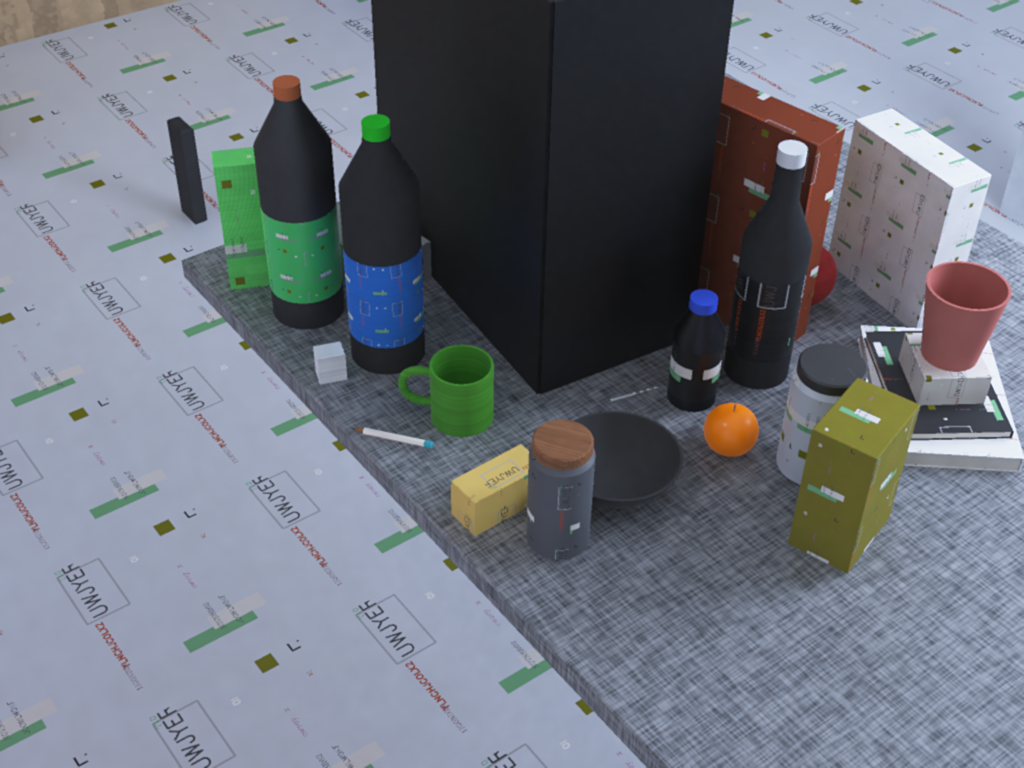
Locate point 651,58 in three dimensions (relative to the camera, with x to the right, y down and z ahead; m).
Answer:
(0.139, -0.325, 1.394)

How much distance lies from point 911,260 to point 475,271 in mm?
521

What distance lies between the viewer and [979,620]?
1365mm

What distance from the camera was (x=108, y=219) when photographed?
3263 mm

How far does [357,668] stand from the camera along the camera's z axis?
229.4 centimetres

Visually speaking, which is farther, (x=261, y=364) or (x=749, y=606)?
(x=261, y=364)

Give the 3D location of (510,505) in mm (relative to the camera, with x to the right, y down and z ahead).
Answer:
(-2, 126, 1449)

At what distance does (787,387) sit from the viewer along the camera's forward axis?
162.5cm

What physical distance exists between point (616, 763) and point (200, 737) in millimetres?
652

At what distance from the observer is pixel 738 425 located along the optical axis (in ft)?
4.919

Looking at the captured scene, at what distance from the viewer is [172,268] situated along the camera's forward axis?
122.87 inches

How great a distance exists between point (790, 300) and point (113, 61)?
2.808m

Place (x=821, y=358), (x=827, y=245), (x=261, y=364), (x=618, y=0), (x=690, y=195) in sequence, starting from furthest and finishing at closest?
(x=261, y=364)
(x=827, y=245)
(x=690, y=195)
(x=821, y=358)
(x=618, y=0)

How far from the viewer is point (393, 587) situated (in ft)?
7.960

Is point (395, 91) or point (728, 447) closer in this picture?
point (728, 447)

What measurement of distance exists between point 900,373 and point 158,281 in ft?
6.358

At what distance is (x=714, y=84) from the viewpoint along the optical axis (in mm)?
1461
